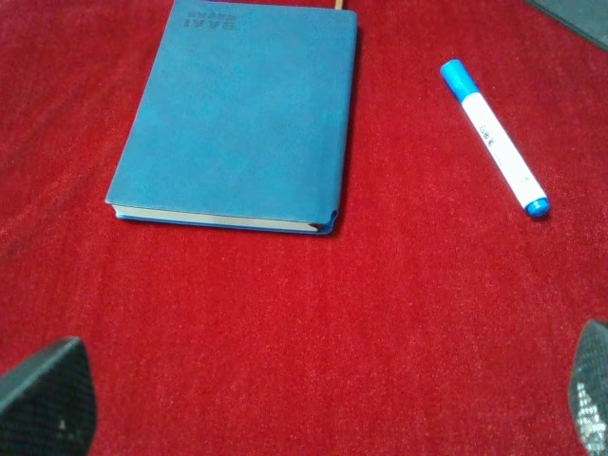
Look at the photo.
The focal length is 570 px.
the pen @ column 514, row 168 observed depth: 38.7 cm
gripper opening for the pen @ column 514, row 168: 1.5 cm
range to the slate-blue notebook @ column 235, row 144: 40.1 cm
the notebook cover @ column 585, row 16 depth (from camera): 48.2 cm
